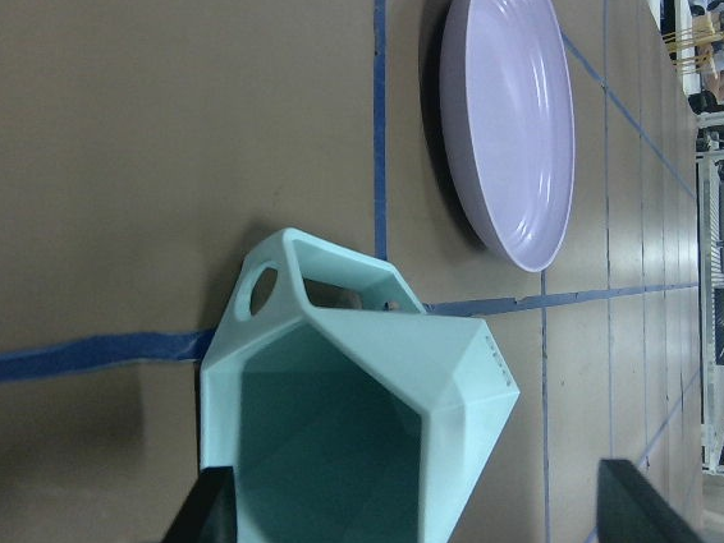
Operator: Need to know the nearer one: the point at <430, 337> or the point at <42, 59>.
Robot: The point at <42, 59>
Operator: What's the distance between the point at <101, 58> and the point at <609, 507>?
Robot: 17.2 cm
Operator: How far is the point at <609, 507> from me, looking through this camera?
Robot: 13.8 cm
